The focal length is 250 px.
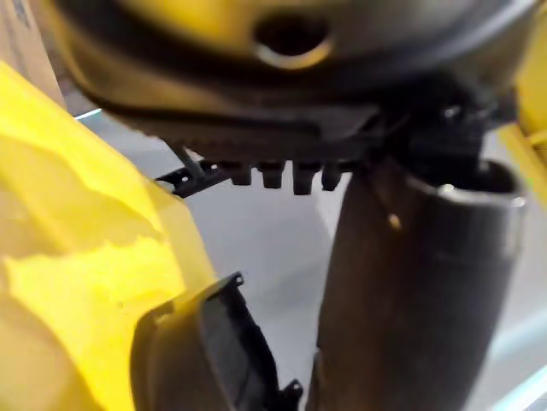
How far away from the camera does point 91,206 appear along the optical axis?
0.536 ft

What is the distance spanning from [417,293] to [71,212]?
17.1cm

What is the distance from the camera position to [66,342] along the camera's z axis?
0.325ft

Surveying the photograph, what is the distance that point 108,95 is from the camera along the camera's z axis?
47 millimetres

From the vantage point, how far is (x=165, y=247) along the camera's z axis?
0.256 metres

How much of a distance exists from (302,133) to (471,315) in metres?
0.046

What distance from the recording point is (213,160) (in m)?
0.070

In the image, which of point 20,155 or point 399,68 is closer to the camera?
point 399,68

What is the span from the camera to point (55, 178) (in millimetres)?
141

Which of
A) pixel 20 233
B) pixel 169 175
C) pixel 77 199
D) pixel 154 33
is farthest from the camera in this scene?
pixel 169 175

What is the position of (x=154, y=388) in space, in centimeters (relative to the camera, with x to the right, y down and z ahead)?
(-5.8, 7.6, 11.5)

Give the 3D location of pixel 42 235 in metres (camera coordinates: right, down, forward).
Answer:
(-0.107, 0.007, 0.113)

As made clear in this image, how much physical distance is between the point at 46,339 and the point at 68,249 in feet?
0.161

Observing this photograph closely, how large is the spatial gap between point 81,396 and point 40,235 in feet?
0.228

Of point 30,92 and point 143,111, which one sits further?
point 30,92

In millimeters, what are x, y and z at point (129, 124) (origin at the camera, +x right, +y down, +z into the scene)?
(-33, -20, 54)

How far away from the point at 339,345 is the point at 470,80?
2.51 inches

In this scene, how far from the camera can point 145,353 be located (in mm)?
140

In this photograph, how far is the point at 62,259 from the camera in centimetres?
11.9

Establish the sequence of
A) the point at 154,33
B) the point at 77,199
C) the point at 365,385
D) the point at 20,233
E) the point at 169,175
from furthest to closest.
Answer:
the point at 169,175, the point at 77,199, the point at 20,233, the point at 365,385, the point at 154,33

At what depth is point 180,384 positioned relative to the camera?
11.2 cm

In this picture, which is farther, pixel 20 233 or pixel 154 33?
pixel 20 233

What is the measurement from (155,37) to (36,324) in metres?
0.108
